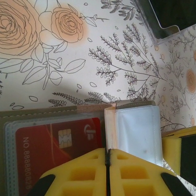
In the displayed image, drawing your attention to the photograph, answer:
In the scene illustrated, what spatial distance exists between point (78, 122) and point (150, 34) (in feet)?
0.473

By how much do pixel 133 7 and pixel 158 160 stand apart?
0.533 feet

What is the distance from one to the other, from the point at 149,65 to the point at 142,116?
0.218ft

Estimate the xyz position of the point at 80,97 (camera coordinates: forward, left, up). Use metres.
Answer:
(0.121, 0.013, 0.000)

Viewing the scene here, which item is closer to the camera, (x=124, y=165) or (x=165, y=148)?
(x=124, y=165)

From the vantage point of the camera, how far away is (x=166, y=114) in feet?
0.646

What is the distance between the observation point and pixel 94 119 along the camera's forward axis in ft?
0.381

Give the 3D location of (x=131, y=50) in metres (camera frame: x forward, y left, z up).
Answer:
(0.163, -0.035, 0.050)

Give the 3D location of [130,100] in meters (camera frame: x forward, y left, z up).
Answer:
(0.156, -0.032, -0.003)

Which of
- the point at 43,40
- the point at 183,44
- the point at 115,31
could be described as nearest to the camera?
the point at 43,40

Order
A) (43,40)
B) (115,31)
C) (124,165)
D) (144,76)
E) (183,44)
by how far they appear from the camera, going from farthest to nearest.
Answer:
(183,44), (144,76), (115,31), (43,40), (124,165)

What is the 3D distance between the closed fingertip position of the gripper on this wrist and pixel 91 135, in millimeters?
22

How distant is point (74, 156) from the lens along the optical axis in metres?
0.102

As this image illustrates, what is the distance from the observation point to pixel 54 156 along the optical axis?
94mm

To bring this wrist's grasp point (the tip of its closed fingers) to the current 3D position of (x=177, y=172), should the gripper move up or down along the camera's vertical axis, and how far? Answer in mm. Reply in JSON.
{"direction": "down", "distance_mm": 35}

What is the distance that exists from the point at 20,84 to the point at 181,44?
240 millimetres

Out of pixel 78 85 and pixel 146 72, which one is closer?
pixel 78 85

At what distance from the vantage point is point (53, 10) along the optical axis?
0.113 metres

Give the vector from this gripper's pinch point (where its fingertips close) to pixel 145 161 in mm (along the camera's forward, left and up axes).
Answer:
(-23, -16, 6)

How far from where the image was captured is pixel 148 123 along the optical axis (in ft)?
0.493

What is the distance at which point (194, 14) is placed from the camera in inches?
6.18

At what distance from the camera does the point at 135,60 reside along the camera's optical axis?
0.166 metres

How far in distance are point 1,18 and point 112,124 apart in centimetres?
10.2

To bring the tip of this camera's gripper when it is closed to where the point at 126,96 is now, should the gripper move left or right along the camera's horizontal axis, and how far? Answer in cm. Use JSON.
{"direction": "right", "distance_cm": 2.1}

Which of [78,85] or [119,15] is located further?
[119,15]

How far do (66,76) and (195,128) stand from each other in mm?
147

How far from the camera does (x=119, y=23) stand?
0.155 metres
